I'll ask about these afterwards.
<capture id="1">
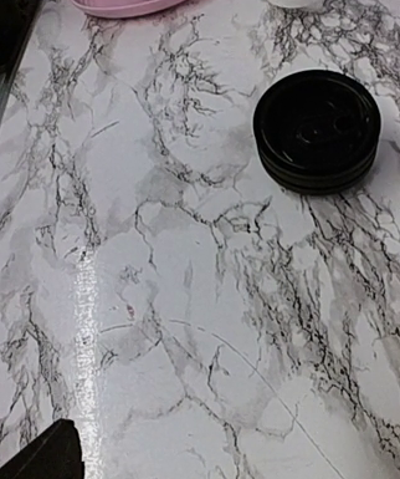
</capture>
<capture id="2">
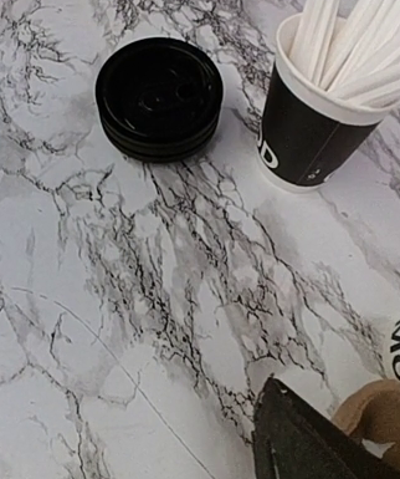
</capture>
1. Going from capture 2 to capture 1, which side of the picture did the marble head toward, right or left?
Right
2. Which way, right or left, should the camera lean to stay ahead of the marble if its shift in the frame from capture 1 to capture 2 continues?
Left
